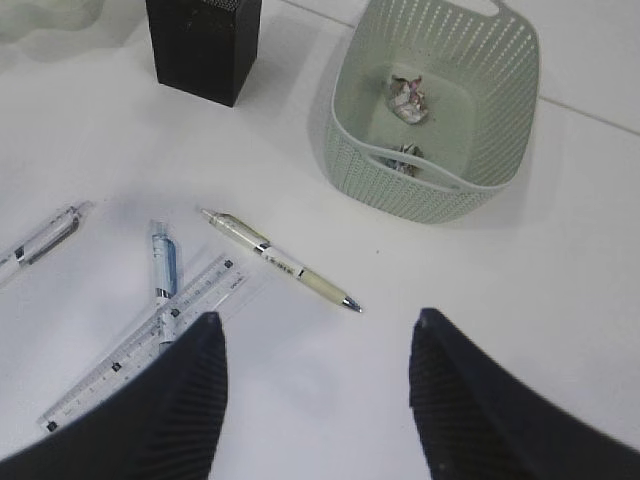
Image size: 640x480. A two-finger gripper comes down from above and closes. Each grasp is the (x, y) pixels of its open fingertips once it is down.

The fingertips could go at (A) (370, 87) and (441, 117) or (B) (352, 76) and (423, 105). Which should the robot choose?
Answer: A

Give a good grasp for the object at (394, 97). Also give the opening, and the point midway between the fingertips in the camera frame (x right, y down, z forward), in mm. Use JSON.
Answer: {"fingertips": [[379, 115], [425, 92]], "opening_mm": 60, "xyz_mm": [79, -113, 475]}

